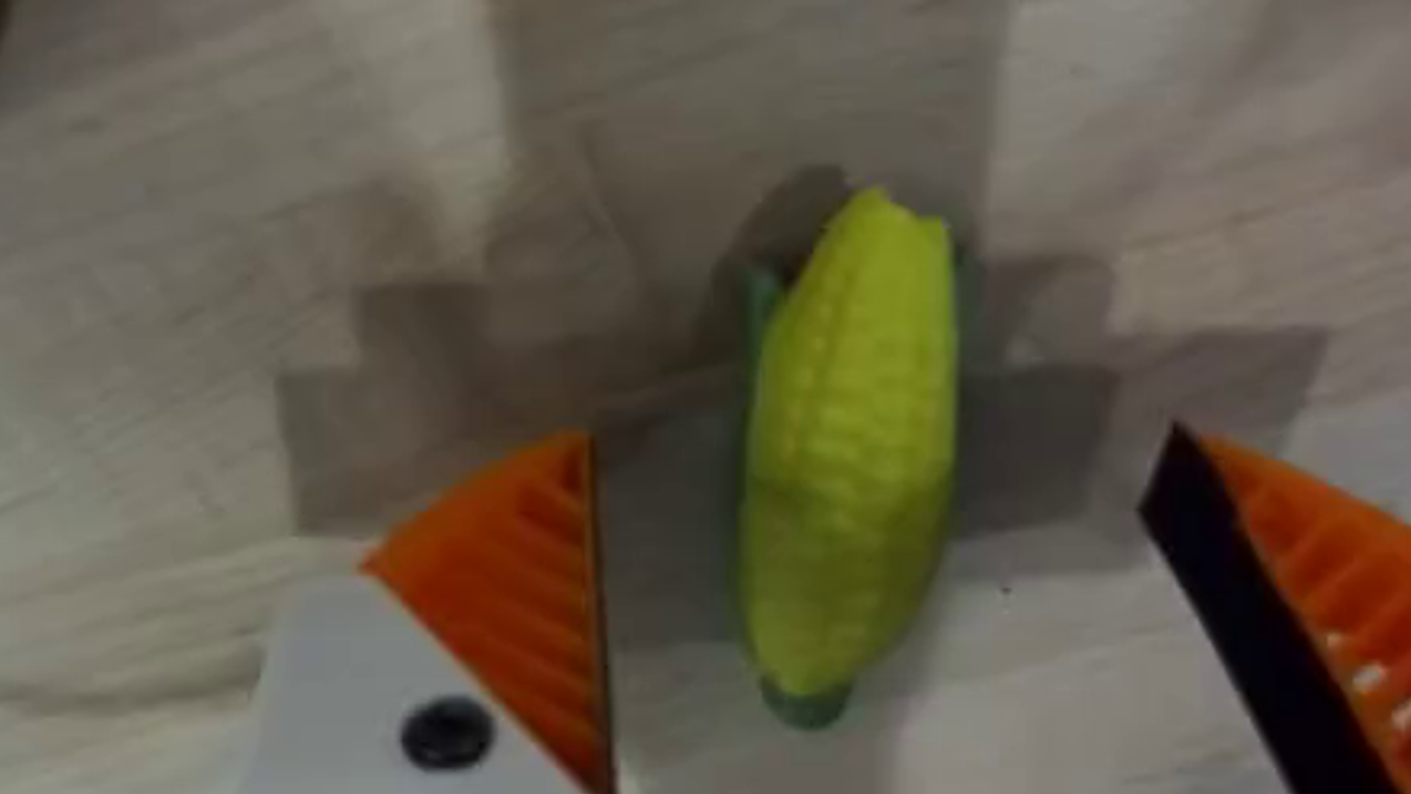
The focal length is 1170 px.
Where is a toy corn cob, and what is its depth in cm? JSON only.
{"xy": [853, 393], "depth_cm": 17.8}
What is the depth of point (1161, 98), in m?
0.196
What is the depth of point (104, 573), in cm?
21.0
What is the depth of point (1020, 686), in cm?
25.2
